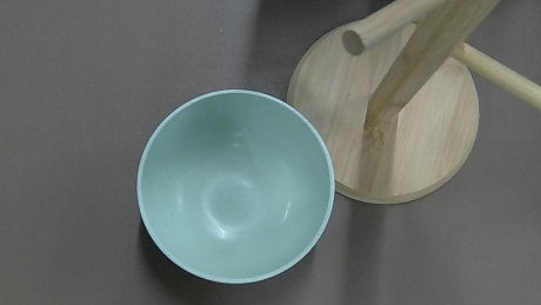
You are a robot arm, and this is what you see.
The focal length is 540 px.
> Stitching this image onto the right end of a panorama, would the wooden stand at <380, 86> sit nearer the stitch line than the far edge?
No.
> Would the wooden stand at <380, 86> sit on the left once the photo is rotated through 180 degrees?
Yes.
